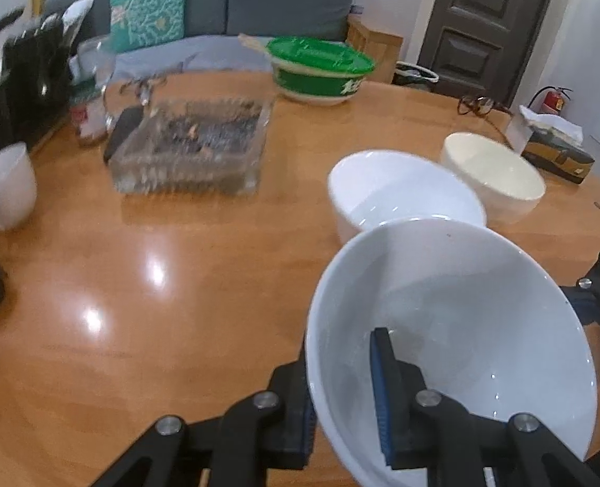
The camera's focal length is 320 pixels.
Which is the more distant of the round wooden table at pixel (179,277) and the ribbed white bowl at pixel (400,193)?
the ribbed white bowl

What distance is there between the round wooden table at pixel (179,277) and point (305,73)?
about 344 millimeters

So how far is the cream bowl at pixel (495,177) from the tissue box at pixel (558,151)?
about 235 millimeters

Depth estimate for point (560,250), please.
about 293 millimeters

